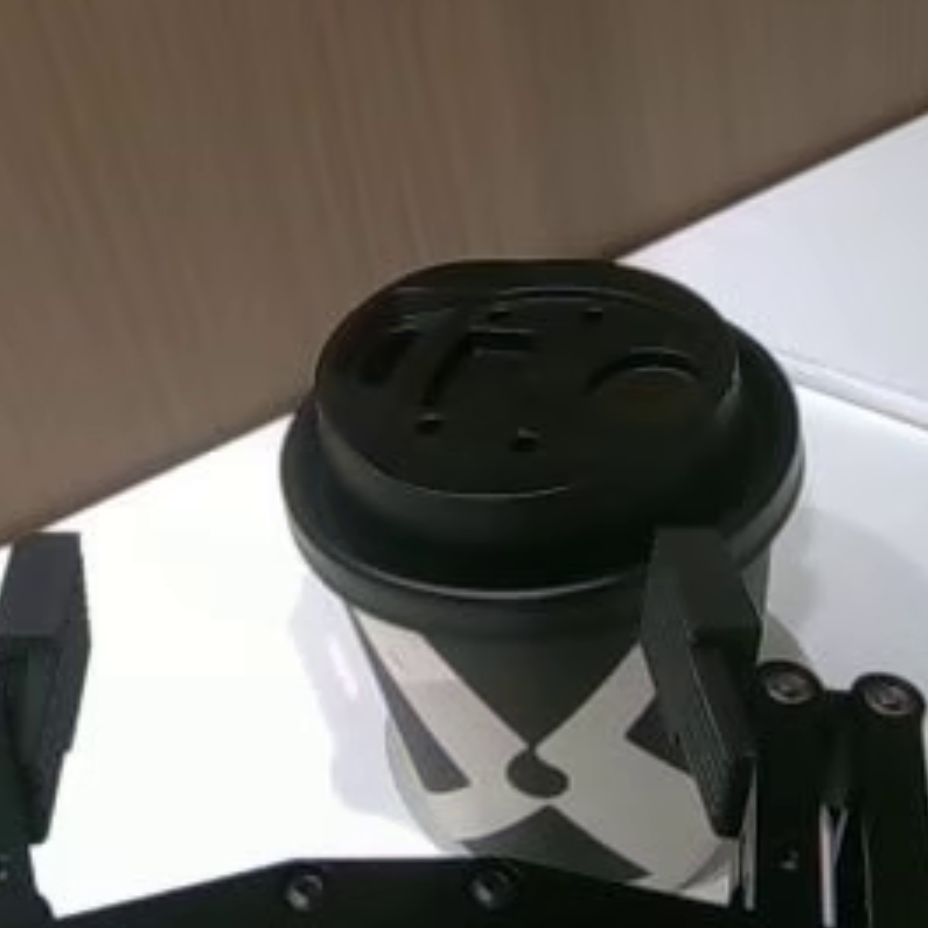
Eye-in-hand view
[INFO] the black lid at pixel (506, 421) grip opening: 81 millimetres
